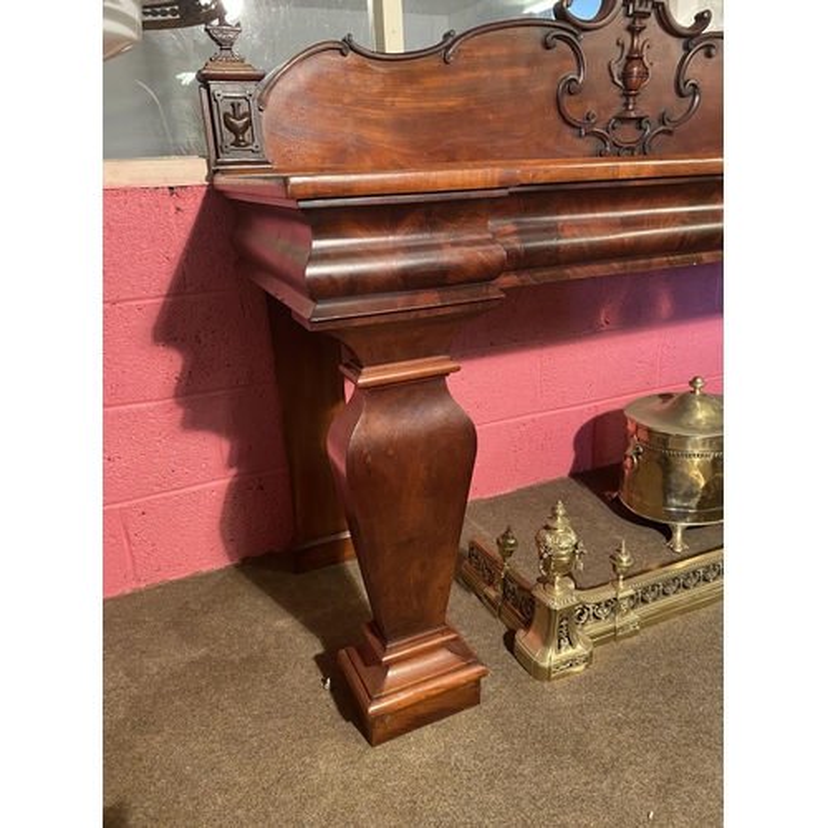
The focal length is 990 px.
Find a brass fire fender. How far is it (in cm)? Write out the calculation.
Pixel: (596, 603)
Edge pixels: (477, 596), (722, 596)
Span in pixels = 722 − 477 = 245 px
Real span ≈ 53.5 cm
Distance = focal length × real span / span in pixels = 990 × 53.5 / 245 = 216.2 cm
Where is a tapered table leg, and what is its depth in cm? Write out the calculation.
Pixel: (404, 522)
Edge pixels: (401, 323), (411, 727)
Span in pixels = √((411 − 401)² + (727 − 323)²) = 404 px
Real span ≈ 72.6 cm
Distance = focal length × real span / span in pixels = 990 × 72.6 / 404 = 177.9 cm
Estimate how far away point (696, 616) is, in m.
2.19
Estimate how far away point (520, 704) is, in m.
1.97
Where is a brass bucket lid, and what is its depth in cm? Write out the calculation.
Pixel: (681, 411)
Edge pixels: (625, 411), (722, 413)
Span in pixels = √((722 − 625)² + (413 − 411)²) = 97 px
Real span ≈ 23.5 cm
Distance = focal length × real span / span in pixels = 990 × 23.5 / 97 = 239.8 cm
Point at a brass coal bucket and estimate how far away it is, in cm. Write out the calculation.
Pixel: (674, 459)
Edge pixels: (673, 548), (693, 378)
Span in pixels = √((693 − 673)² + (548 − 378)²) = 171 px
Real span ≈ 41.0 cm
Distance = focal length × real span / span in pixels = 990 × 41.0 / 171 = 237.4 cm
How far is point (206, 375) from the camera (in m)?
2.30
